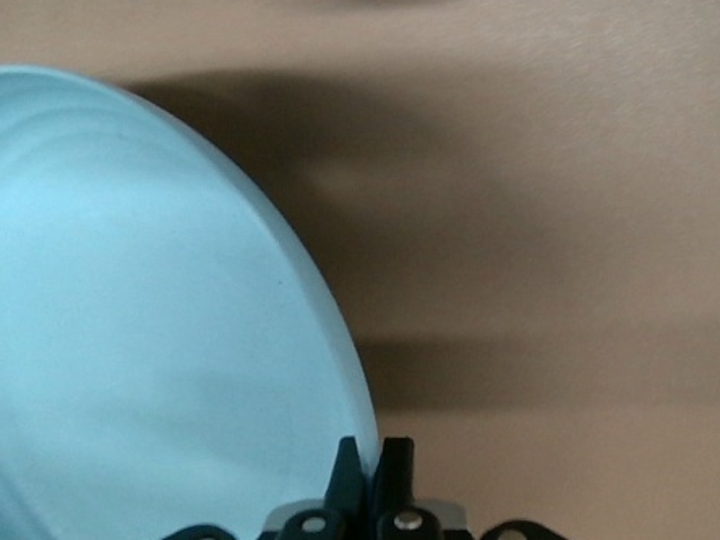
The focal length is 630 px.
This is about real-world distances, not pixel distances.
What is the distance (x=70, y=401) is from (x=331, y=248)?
0.102 metres

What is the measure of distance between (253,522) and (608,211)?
150mm

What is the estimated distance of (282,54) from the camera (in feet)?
0.641

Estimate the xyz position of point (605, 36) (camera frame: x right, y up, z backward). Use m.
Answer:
(0.073, 0.070, -0.177)

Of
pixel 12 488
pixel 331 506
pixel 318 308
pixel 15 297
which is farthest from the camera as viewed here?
pixel 12 488

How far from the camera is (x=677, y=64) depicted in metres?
0.176

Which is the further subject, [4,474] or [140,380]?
[4,474]

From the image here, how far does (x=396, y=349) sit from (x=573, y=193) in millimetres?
79

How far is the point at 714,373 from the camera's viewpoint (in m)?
0.203

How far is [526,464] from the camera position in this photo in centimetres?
22.3

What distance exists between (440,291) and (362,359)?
1.47 inches

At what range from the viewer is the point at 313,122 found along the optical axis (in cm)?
20.0

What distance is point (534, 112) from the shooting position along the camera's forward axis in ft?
0.615

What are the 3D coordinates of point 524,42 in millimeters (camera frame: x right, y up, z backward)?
(50, 68, -182)

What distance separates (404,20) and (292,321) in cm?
9.6

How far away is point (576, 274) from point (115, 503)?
17.5cm

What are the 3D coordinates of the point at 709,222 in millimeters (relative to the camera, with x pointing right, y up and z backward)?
(111, 15, -188)

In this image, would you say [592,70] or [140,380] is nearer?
[592,70]

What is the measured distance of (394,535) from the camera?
0.114 meters

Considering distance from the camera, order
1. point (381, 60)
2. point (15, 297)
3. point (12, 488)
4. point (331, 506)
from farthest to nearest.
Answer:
point (12, 488), point (15, 297), point (381, 60), point (331, 506)

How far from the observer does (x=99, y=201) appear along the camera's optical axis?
0.187m

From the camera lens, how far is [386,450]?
0.151 metres
